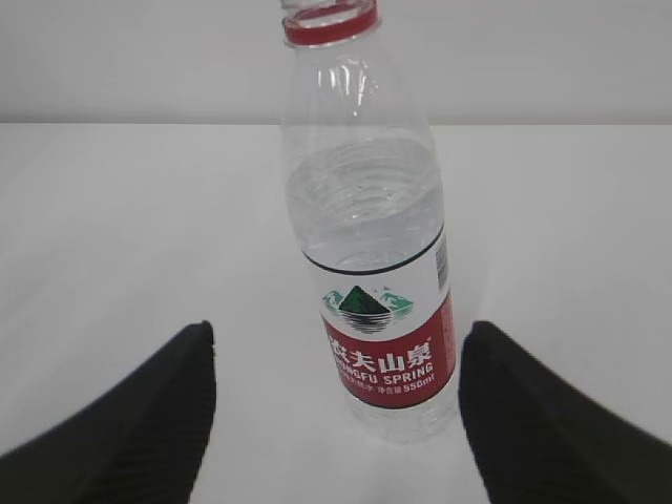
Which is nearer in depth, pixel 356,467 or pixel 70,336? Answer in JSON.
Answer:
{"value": "pixel 356,467"}
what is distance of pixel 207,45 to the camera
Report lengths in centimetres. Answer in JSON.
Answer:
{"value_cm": 58.0}
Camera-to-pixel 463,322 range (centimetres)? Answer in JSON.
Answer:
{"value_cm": 33.2}
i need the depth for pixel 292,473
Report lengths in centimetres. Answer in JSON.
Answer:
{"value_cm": 27.5}
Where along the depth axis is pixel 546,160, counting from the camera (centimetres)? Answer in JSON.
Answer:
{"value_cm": 45.1}
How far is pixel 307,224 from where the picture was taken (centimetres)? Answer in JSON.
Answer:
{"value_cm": 20.3}
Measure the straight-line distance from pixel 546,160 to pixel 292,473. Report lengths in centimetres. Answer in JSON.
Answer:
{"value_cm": 33.1}
